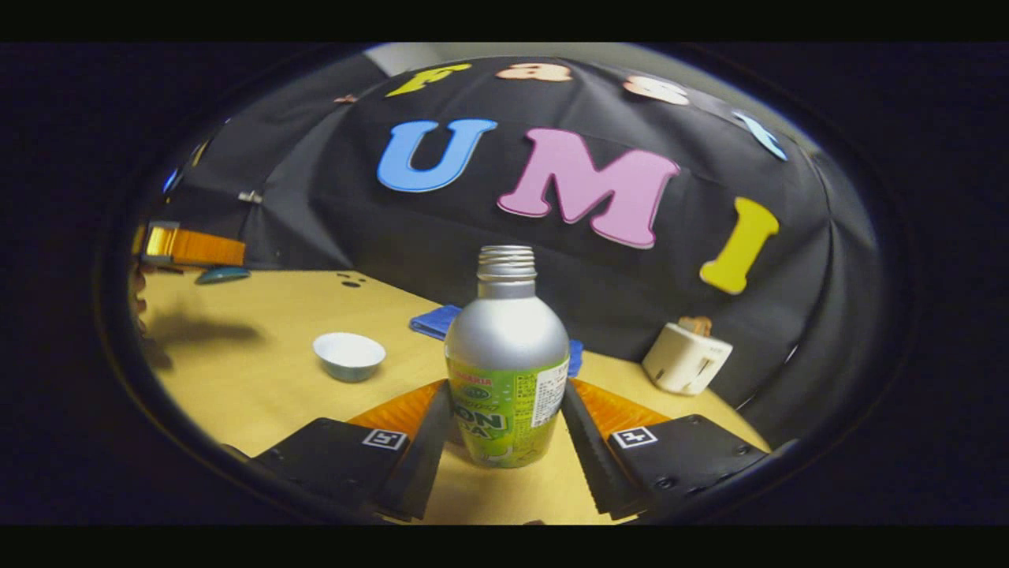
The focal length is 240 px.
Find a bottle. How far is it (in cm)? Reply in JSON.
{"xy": [506, 371], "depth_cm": 10.3}
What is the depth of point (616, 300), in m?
0.508
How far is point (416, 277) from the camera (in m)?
0.632
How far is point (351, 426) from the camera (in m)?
0.068
